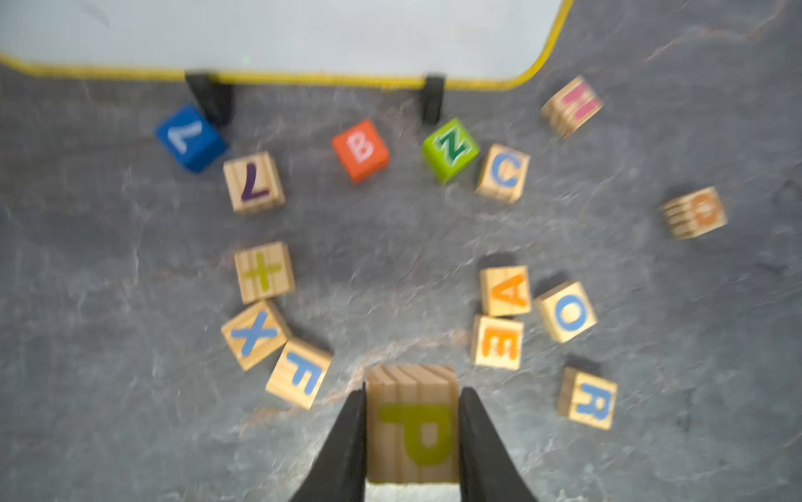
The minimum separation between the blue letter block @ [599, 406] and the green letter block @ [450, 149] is 15.9 cm.
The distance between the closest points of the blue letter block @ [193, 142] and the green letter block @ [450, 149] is 13.6 cm.
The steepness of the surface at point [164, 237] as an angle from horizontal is 0 degrees.
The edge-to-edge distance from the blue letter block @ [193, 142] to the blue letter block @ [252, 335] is 9.9 cm.
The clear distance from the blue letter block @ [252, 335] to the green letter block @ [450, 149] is 14.3 cm.
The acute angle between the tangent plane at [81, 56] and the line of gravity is 23 degrees.
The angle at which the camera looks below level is 82 degrees.
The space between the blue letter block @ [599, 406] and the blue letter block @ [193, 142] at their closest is 28.6 cm.
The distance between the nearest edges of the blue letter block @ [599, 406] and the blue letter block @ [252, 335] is 20.3 cm.
